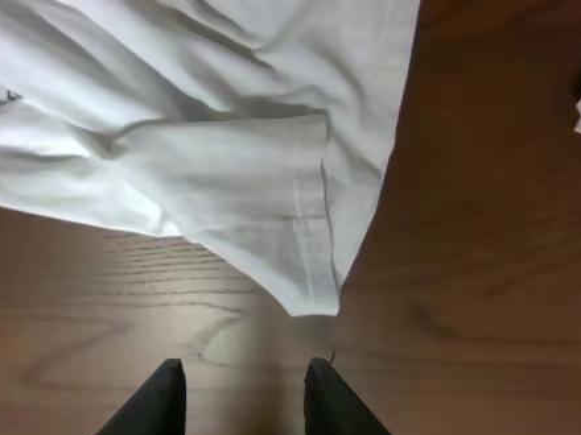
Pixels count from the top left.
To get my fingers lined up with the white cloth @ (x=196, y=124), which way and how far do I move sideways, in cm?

3.2 left

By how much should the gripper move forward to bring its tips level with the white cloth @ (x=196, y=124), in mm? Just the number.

193

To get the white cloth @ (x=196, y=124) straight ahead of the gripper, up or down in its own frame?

up

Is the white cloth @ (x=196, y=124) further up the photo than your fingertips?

yes

